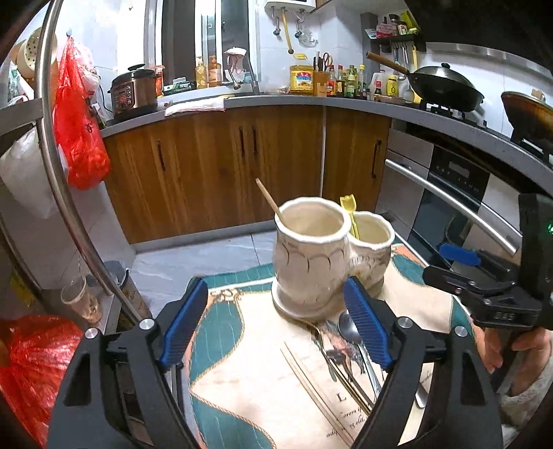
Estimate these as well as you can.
Tell which is farther away: point x=305, y=167 or point x=325, y=343.
a. point x=325, y=343
b. point x=305, y=167

b.

Check which of point x=263, y=218 and point x=137, y=135 is farther from the camera.
a. point x=263, y=218
b. point x=137, y=135

a.

Along the viewing direction, how far away is point x=103, y=242?
a. 1.71 m
b. 0.79 m

b.

How far away from the viewer does point x=209, y=227 sit?
a. 1.18 m
b. 1.68 m
c. 2.39 m
d. 0.83 m

a.

Give me the depth of point x=204, y=265.
a. 1.10 m
b. 0.52 m

a.

Now find how far point x=263, y=218 is from point x=137, y=135.
a. 0.53 m
b. 0.84 m

b.

